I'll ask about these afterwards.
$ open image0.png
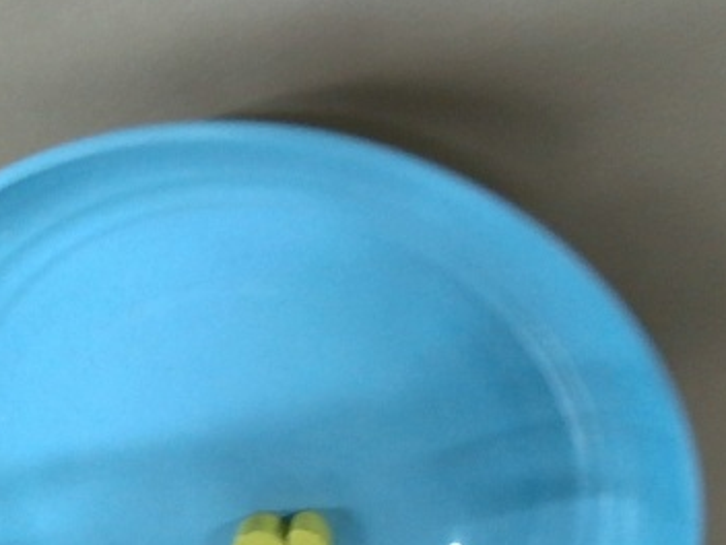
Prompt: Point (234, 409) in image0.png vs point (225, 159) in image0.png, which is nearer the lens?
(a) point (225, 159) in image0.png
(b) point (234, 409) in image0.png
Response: a

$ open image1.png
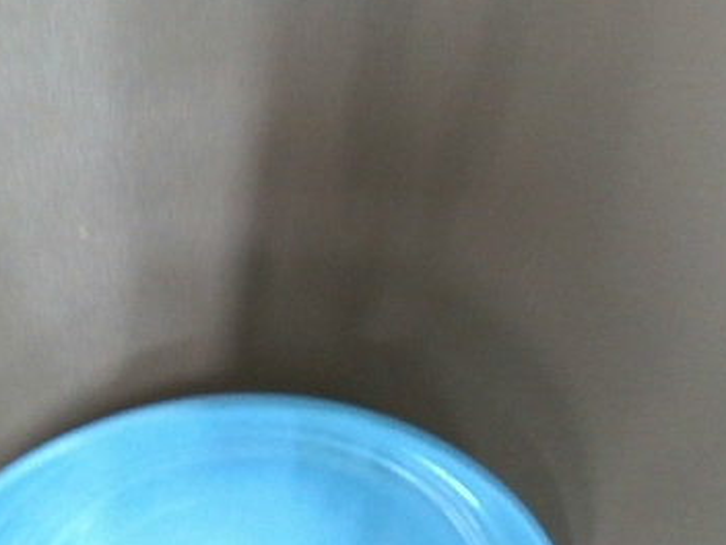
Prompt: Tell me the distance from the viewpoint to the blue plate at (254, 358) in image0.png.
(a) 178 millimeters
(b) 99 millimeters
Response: a

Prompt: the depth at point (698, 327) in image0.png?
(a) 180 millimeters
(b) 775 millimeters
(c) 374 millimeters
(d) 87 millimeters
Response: a

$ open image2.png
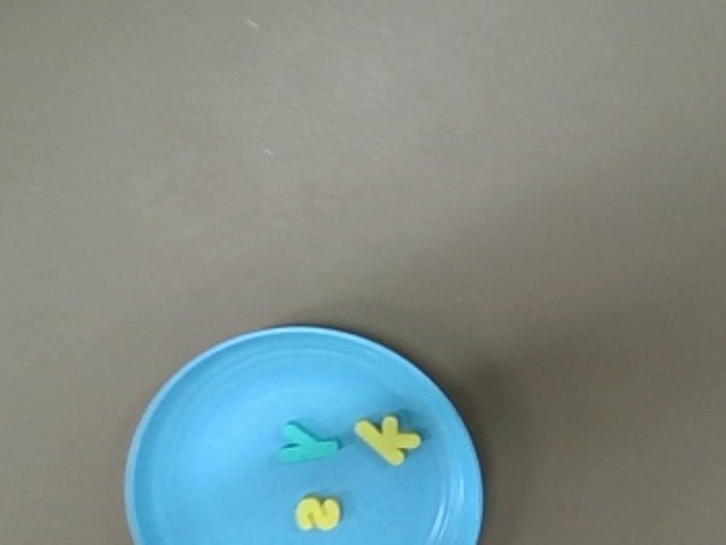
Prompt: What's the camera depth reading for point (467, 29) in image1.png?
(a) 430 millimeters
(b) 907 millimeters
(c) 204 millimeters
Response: c

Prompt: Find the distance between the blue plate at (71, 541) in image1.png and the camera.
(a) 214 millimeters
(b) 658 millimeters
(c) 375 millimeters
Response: a

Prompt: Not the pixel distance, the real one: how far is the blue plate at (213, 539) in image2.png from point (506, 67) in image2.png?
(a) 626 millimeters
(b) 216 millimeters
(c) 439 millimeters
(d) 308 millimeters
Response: d

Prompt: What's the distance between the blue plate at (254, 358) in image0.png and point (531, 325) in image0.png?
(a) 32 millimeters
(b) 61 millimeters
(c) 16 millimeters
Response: b

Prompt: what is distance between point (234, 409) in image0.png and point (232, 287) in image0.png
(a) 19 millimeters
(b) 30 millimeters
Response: b

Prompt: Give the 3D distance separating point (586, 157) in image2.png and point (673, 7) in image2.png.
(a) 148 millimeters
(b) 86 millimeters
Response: b

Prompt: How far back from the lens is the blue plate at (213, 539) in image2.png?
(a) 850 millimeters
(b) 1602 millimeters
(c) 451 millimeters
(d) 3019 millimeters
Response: c

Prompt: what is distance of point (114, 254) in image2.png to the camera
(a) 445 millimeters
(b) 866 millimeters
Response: a

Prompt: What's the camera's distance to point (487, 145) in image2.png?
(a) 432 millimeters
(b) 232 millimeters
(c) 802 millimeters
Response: a

